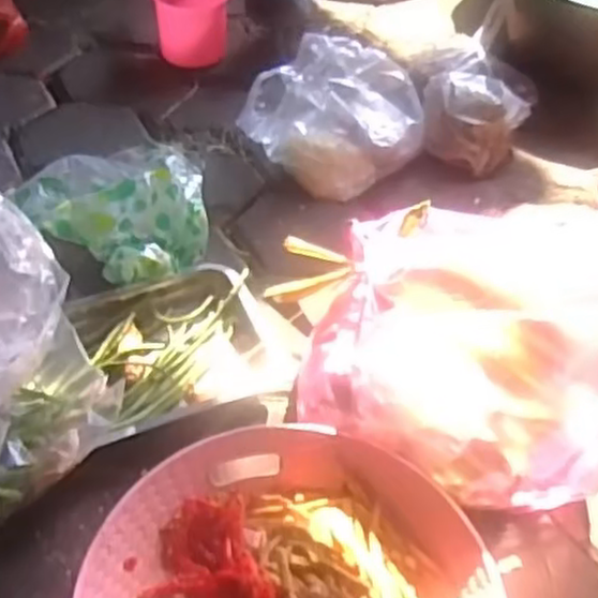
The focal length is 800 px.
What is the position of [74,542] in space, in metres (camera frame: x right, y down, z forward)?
(-0.210, 0.228, 0.768)

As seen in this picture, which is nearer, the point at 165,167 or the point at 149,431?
the point at 149,431

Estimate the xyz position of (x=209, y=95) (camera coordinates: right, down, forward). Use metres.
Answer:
(-0.145, -0.330, 1.288)

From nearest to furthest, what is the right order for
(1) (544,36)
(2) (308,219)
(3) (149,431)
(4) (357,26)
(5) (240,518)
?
(5) (240,518) < (3) (149,431) < (2) (308,219) < (1) (544,36) < (4) (357,26)

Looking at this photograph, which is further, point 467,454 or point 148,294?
point 148,294

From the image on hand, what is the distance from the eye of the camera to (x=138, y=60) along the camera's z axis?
4.437 ft

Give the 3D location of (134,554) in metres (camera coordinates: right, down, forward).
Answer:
(-0.144, 0.223, 0.716)

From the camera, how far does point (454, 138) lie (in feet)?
3.817

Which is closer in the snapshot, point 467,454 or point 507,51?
point 467,454

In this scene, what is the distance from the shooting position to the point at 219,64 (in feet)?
4.360

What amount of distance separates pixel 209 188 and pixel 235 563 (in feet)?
1.955

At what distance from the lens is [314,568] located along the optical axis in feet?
2.281

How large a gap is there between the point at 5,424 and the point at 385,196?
61.4 centimetres

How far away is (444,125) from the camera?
45.79 inches

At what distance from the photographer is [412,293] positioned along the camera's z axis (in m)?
0.839

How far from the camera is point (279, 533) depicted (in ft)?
2.410

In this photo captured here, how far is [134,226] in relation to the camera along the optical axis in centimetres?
97.2

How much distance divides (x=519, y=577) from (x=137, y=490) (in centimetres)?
35.3

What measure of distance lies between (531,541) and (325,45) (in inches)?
27.25

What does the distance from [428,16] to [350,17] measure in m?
0.161

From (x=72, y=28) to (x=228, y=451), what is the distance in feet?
3.196

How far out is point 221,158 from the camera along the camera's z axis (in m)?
1.189

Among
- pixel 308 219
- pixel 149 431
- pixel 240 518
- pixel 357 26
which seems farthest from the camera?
pixel 357 26
